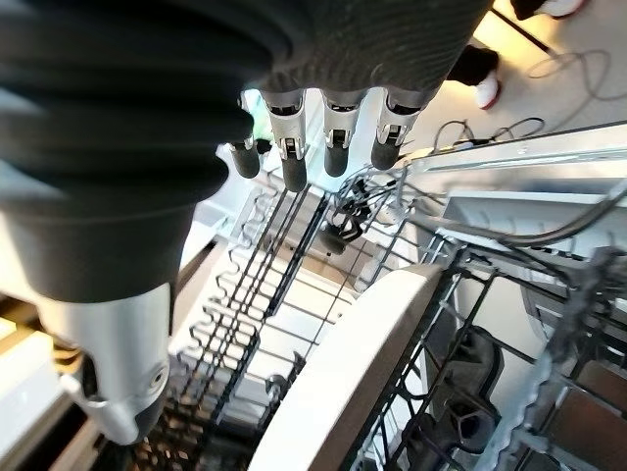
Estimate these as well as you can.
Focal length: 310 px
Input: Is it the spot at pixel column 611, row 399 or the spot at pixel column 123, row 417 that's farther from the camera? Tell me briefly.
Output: The spot at pixel column 611, row 399 is further away.
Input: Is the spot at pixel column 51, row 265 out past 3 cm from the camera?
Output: Yes.
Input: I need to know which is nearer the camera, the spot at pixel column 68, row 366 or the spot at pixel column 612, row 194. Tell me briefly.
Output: The spot at pixel column 68, row 366, by the look of it.
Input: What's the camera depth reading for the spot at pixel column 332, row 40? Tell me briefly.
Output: Roughly 6.6 cm from the viewpoint.
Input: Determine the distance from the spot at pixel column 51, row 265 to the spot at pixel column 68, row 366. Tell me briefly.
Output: Best guess: 3.3 cm.
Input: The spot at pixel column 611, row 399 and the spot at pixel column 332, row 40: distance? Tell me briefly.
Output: roughly 26.3 cm
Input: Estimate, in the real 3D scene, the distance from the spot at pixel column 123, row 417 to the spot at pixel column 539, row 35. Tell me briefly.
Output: 130.0 cm or so.
